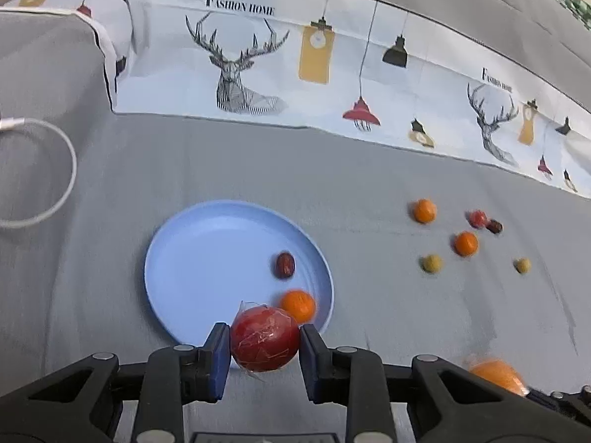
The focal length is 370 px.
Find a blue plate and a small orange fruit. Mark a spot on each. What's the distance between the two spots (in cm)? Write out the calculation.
Blue plate: at (203, 259), depth ~ 39.0 cm
Small orange fruit: at (299, 304), depth ~ 36.5 cm
Offset in the image plane ~ 10.8 cm
Depth offset = 39.0 - 36.5 = 2.5 cm
Total distance = sqrt(offset in the image plane**2 + depth offset**2) = sqrt(10.8**2 + 2.5**2) = 11.1 cm
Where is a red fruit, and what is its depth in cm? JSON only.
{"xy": [264, 344], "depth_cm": 12.9}
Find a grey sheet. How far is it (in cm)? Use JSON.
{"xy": [30, 309], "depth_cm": 25.3}
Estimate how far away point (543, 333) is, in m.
0.448
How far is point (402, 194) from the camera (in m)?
0.557
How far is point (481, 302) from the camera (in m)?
0.457
